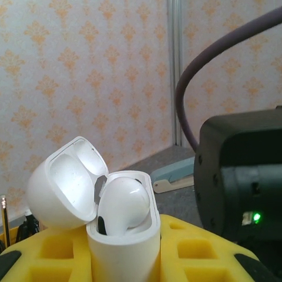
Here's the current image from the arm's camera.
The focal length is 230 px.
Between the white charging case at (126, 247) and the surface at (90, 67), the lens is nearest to the white charging case at (126, 247).
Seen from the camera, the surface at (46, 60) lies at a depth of 55 cm.
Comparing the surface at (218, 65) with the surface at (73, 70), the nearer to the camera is the surface at (73, 70).
